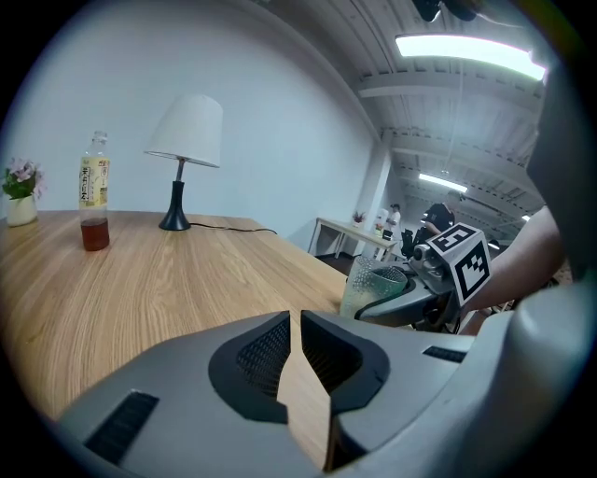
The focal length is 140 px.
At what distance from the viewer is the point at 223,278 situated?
0.685 feet

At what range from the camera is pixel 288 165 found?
1229 millimetres

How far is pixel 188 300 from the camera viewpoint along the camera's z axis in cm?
14.6

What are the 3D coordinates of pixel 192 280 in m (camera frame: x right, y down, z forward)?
(-0.157, 0.067, 0.179)

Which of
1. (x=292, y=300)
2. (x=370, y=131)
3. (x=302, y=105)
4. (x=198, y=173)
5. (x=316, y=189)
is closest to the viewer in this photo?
(x=292, y=300)

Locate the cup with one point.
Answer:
(373, 285)

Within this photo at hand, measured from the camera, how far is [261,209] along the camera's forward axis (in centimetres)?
123.1

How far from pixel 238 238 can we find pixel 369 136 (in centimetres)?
260.4

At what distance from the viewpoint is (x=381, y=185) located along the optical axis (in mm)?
2214

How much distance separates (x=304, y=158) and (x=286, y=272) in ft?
4.36

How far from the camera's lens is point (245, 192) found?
1083mm

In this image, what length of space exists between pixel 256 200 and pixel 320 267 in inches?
39.08

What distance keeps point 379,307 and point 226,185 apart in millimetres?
1138

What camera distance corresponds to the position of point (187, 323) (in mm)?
118

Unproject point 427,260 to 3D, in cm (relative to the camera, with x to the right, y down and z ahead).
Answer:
(18.3, 3.4, 15.4)

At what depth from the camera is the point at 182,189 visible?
30.0cm

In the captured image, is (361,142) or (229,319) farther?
(361,142)

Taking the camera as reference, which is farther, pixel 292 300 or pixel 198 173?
pixel 198 173
